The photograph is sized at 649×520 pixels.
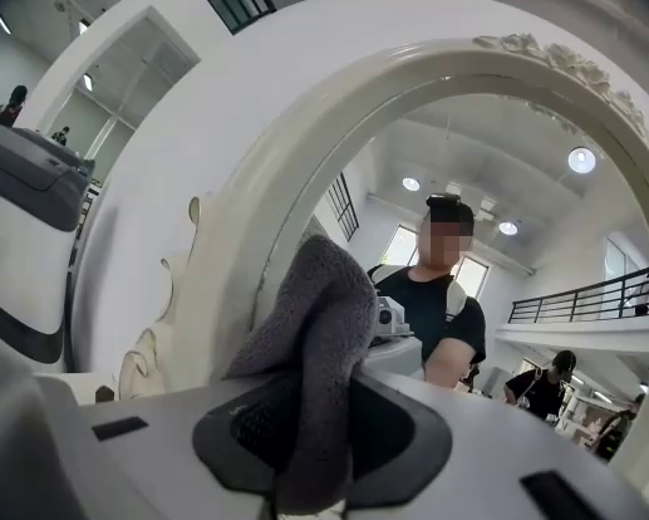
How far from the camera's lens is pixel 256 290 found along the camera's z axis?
0.431 ft

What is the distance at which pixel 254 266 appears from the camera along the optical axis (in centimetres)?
12.5

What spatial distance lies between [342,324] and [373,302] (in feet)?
0.07

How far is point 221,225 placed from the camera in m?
0.12

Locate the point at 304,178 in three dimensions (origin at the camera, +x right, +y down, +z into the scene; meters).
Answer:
(-0.015, -0.062, 0.141)

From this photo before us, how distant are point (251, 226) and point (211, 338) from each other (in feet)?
0.24

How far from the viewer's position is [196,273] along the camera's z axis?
116 mm

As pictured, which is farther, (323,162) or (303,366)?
(323,162)

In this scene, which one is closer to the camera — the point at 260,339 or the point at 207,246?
the point at 260,339

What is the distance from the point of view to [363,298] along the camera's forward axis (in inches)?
3.83

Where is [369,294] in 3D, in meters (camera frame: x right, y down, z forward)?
(0.024, 0.018, 0.099)

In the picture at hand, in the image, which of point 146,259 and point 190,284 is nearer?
point 190,284

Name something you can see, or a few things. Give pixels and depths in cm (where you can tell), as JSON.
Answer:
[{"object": "mirror", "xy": [521, 192]}, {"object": "cloth", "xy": [316, 330], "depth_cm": 9.1}]

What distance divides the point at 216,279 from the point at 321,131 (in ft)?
0.42

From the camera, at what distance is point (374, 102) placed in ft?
0.47

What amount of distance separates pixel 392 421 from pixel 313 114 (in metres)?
0.19

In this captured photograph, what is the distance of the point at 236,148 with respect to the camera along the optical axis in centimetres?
15.3

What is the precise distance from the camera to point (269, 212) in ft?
0.41
